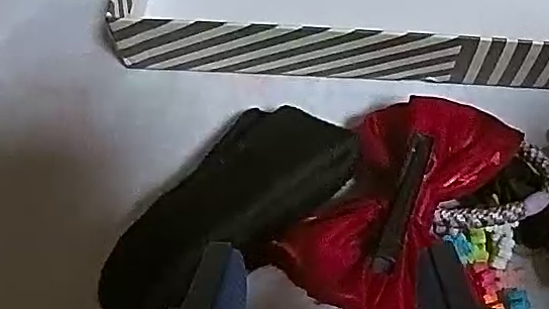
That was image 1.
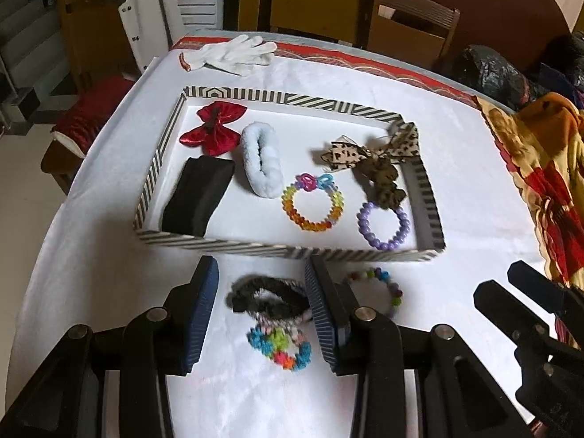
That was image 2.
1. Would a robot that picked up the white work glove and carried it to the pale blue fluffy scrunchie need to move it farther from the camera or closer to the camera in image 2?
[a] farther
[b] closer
[b]
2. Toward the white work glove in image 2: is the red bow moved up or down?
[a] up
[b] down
[a]
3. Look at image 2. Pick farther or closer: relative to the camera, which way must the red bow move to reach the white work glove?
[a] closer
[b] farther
[b]
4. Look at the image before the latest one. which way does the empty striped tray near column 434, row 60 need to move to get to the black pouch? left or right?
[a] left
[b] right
[a]
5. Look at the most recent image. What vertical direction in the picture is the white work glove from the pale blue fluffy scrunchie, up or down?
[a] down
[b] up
[b]
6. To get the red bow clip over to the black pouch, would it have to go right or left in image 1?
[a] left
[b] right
[a]
